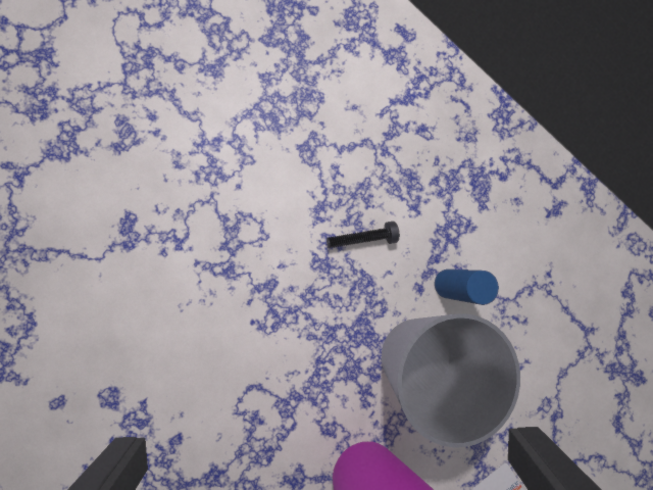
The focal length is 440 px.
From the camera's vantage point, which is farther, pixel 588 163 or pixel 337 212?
pixel 588 163

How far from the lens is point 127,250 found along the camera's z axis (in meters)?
0.344

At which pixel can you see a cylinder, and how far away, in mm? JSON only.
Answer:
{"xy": [467, 286], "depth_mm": 329}

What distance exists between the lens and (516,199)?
1.329 feet

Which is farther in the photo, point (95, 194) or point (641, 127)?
point (641, 127)

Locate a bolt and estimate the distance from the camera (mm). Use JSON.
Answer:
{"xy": [366, 236], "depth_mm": 365}

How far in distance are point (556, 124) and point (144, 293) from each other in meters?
1.131

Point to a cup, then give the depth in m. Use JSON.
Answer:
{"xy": [452, 377], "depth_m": 0.372}

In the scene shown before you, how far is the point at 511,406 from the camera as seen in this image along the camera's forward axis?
309mm

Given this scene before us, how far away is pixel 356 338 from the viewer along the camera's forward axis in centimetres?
37.3

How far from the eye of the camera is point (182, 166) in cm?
35.3

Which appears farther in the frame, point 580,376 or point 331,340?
point 580,376

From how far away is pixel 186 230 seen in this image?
352mm

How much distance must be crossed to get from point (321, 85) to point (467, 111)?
0.447 ft

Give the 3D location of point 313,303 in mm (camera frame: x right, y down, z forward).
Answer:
(-11, 49, 368)

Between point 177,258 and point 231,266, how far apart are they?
0.141 ft

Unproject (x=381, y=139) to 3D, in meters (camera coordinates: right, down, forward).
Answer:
(0.048, -0.093, 0.384)

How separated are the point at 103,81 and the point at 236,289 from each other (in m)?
0.195

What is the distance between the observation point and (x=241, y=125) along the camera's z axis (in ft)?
1.191

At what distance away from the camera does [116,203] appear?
34.4cm
